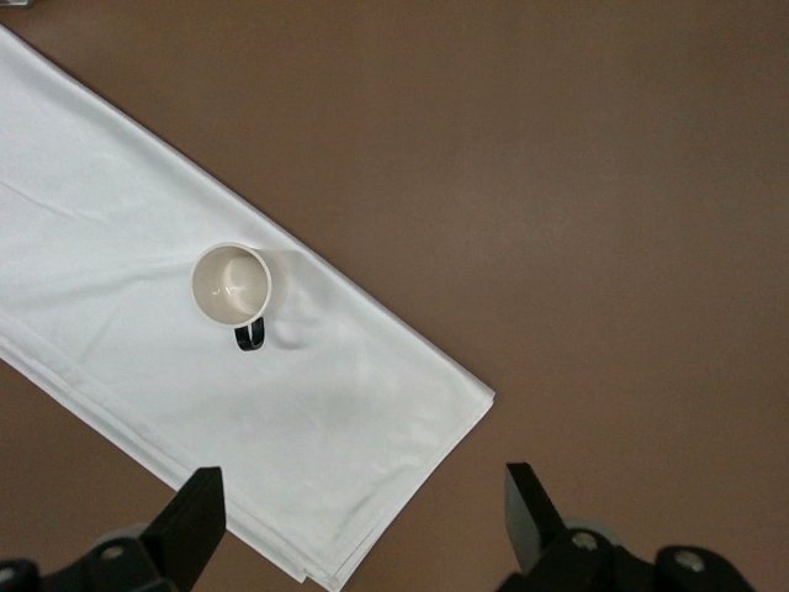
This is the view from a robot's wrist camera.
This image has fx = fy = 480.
### Would shoving the large folded white cloth near (123, 357) leftward bring it closer to the middle of the picture?
no

### For a narrow frame that holds only half the photo, right or left, which half should go in so the part of the large folded white cloth near (123, 357) is included?
left

### To find the white mug in a copy of this photo rotated 180 degrees, should you look on the right or left?
right

